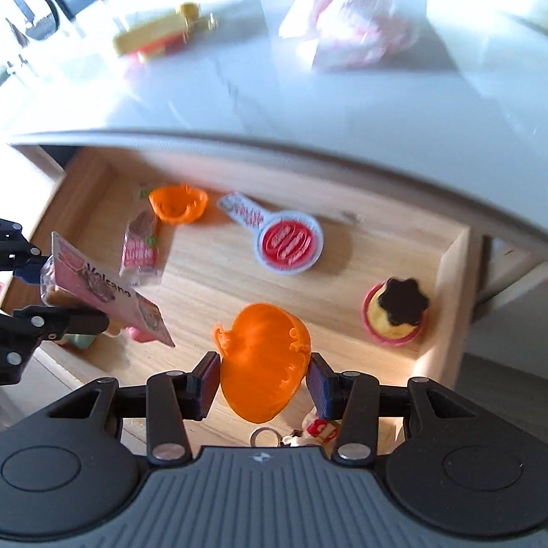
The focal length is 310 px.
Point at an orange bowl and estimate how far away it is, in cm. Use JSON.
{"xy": [264, 353], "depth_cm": 11.4}
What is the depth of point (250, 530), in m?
0.04
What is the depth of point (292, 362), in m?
0.11
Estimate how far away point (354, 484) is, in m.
0.05
